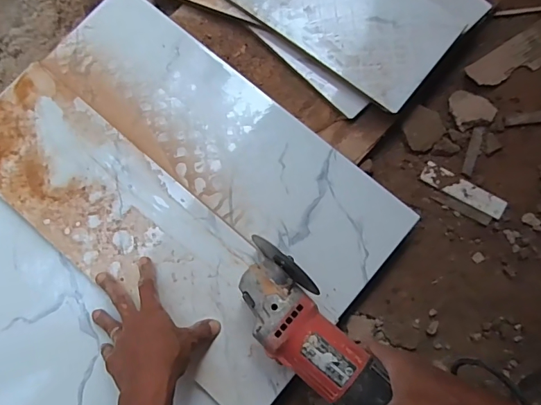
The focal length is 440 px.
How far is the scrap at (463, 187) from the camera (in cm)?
56.2
